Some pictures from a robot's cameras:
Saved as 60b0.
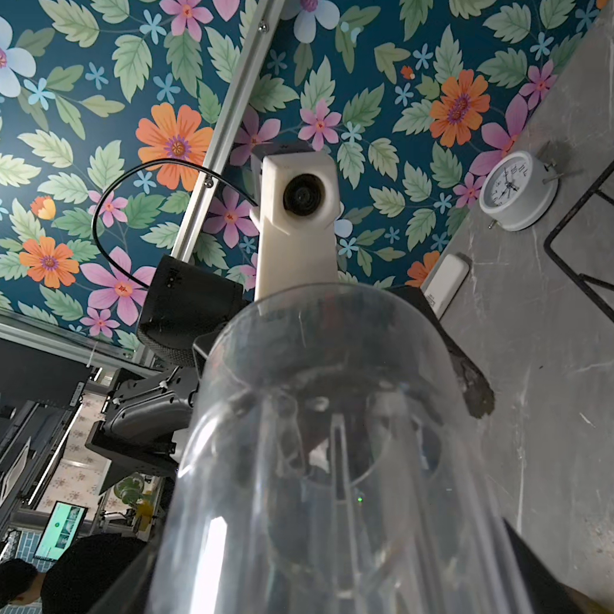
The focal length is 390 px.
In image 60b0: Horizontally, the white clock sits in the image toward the right.
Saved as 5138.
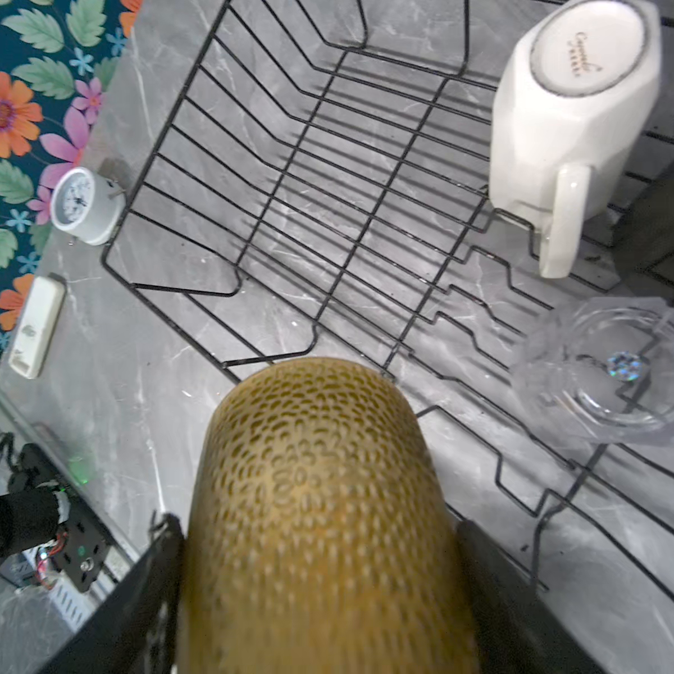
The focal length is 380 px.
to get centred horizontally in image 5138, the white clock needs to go right.
